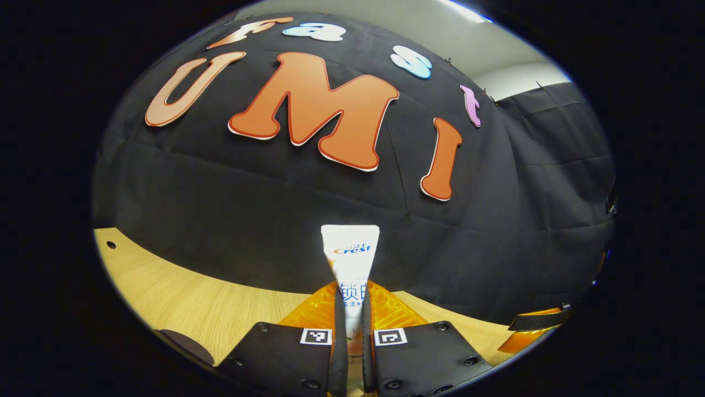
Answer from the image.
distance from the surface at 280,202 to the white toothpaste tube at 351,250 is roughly 30 cm
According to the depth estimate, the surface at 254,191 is 33 cm from the camera.
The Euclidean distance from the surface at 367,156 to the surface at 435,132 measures 31 cm.
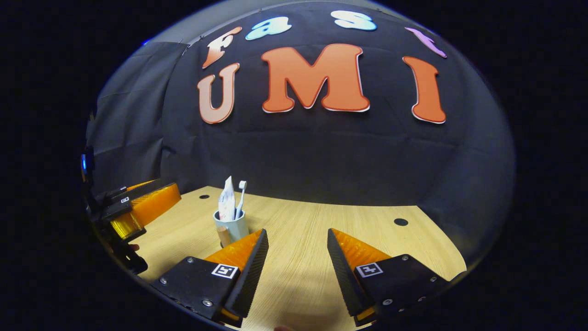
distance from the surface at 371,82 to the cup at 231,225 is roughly 57 cm
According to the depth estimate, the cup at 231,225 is 27 cm from the camera.
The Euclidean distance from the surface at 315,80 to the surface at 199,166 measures 75 cm.
